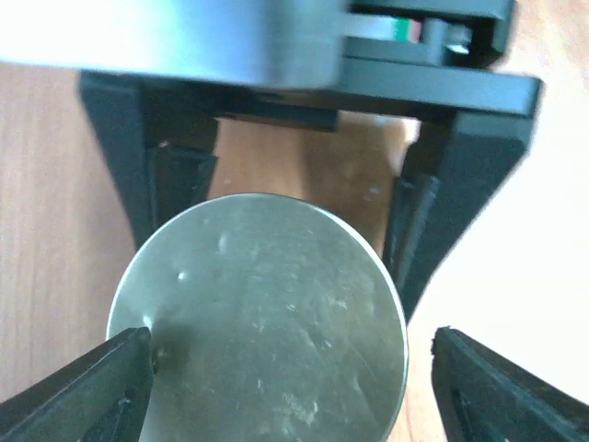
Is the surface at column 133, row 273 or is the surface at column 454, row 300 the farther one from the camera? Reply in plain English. That's the surface at column 454, row 300.
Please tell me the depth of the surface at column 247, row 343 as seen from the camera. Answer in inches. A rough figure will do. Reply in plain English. Close to 4 inches.
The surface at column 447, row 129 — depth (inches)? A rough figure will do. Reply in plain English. Roughly 4 inches.
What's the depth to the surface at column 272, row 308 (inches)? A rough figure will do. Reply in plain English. It's 4 inches away.
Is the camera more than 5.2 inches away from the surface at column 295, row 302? No
